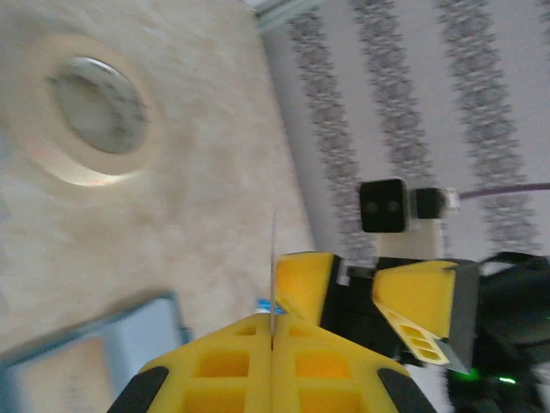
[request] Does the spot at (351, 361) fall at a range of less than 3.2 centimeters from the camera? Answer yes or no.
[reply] No
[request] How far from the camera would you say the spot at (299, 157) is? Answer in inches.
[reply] Roughly 28.4 inches.
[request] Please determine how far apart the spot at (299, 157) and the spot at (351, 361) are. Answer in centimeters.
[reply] Around 67.3 centimeters, point to point.
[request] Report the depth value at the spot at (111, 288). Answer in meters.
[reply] The depth is 0.284 meters.
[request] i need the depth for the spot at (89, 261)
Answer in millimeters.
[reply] That's 273 millimeters.
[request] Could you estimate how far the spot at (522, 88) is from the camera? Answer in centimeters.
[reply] 54.3 centimeters.
